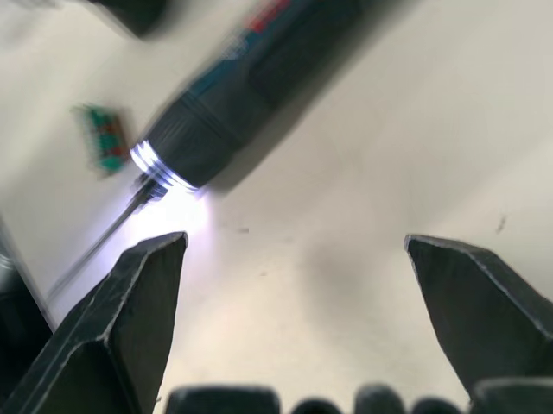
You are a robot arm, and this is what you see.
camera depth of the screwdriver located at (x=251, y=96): 14.2 centimetres.
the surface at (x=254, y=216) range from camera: 15.6 centimetres.
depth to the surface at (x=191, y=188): 15.0 centimetres.
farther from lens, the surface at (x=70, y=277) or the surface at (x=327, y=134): The surface at (x=70, y=277).
